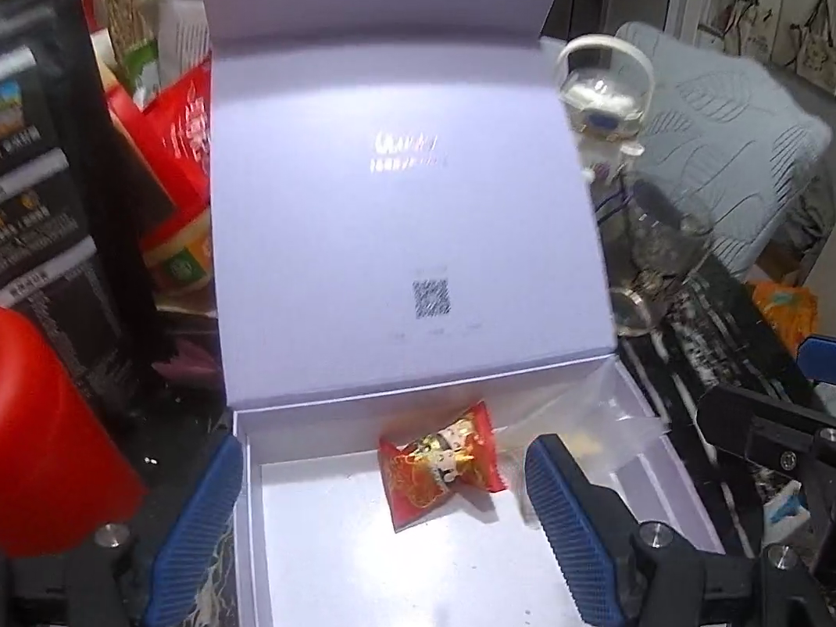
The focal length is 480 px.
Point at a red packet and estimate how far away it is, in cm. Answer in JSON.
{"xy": [418, 471], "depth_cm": 24.0}
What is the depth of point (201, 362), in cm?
28.8
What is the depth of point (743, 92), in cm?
45.1
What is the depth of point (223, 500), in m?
0.10
